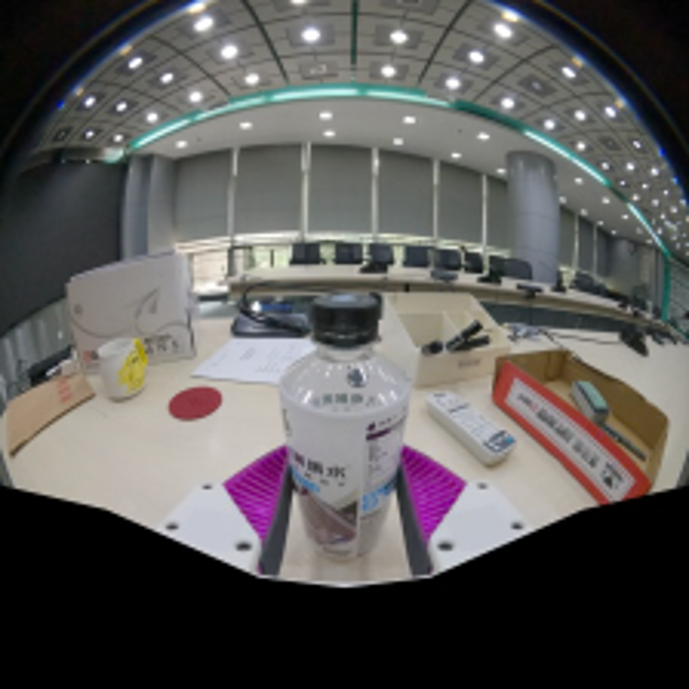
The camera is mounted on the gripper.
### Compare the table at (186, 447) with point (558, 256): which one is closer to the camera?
the table at (186, 447)

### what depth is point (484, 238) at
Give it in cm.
around 543.9 centimetres

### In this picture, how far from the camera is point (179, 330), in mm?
around 471 millimetres

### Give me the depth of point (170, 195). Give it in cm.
around 365.3 centimetres

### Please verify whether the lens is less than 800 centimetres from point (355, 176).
yes

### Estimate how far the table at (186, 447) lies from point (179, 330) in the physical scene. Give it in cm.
around 29.4 centimetres

